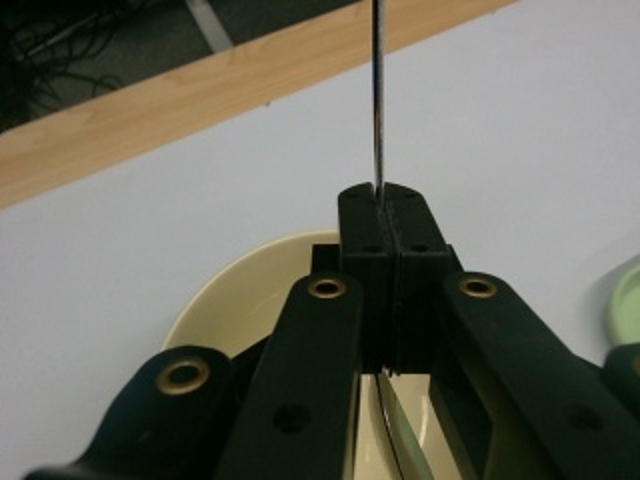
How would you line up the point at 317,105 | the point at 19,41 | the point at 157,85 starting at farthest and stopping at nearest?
the point at 19,41 → the point at 157,85 → the point at 317,105

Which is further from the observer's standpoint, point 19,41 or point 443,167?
point 19,41

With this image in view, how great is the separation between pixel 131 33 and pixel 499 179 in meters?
1.661

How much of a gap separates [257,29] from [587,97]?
1.399 metres

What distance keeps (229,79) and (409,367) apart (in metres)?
0.324

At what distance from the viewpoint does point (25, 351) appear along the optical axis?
0.753ft

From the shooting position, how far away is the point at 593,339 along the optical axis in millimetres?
203

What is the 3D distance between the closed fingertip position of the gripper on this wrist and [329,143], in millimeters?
186

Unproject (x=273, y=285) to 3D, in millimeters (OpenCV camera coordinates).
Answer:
(-19, 18, 180)

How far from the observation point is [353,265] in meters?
0.084

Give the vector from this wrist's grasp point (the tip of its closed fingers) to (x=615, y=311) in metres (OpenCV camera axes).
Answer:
(0.129, 0.039, 0.090)

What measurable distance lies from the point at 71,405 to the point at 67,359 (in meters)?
0.024

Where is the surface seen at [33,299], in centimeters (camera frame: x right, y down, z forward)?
(-15.5, 3.2, 24.5)

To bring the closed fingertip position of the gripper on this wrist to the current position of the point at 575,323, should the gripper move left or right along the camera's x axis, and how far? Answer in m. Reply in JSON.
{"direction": "right", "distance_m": 0.115}

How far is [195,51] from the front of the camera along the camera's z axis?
1.470 meters

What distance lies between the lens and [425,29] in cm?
36.4

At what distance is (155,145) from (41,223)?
9.3 centimetres

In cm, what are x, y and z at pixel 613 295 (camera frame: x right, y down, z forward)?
(14.3, 2.7, 20.0)

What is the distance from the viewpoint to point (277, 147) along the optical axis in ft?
0.940

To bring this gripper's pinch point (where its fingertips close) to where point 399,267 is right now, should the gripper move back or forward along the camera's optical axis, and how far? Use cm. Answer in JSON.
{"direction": "back", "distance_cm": 2.3}

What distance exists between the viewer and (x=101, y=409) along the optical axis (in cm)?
21.1

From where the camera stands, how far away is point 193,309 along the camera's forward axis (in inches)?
6.25

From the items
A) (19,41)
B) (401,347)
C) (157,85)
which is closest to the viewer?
(401,347)

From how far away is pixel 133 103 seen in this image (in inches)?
13.89

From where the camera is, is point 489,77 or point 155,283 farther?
point 489,77

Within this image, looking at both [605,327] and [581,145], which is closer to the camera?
[605,327]

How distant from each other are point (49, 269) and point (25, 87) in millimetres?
1535
